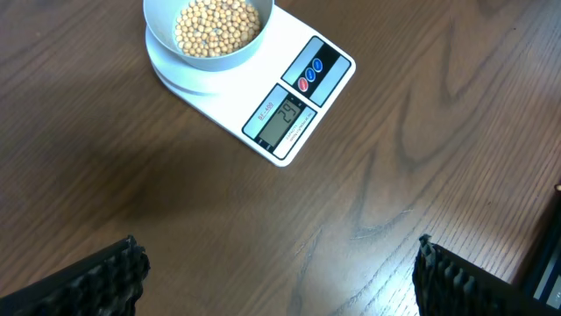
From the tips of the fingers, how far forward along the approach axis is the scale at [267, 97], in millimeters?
about 233 millimeters
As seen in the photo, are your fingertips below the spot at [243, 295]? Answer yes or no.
no
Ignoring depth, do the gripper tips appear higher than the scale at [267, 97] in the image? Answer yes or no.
no
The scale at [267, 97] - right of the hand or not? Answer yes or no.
no
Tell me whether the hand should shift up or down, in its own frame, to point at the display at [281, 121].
down
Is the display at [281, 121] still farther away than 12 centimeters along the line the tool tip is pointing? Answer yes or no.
yes
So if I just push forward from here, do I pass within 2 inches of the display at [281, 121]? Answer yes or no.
yes
